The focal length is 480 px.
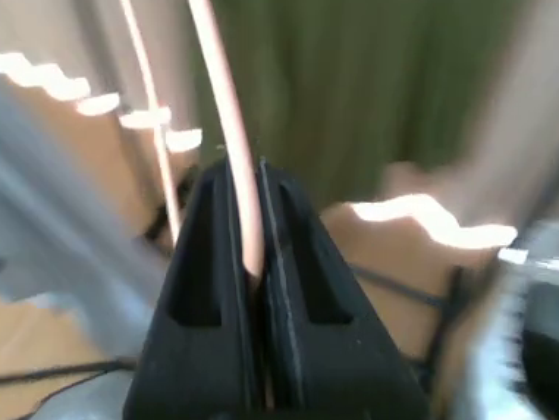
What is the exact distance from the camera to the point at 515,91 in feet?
2.916

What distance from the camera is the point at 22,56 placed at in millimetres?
1255

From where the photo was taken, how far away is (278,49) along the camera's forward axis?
549 mm

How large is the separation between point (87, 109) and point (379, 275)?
935 millimetres

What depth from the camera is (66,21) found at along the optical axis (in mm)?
1058

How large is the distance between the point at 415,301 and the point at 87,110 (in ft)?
3.389

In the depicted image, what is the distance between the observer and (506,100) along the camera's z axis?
91.0cm

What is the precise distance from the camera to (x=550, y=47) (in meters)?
0.794

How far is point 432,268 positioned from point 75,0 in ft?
3.290

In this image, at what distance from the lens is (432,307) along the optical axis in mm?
1118

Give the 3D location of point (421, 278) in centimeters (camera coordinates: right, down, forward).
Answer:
(31.9, 15.5, 114.4)

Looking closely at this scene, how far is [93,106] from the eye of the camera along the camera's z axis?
1.339m

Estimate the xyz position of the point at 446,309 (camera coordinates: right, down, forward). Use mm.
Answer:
(360, 216, 1104)

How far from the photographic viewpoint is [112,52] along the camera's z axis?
1.112 m

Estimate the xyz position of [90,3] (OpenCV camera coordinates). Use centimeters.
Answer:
(-41.3, -45.3, 99.1)
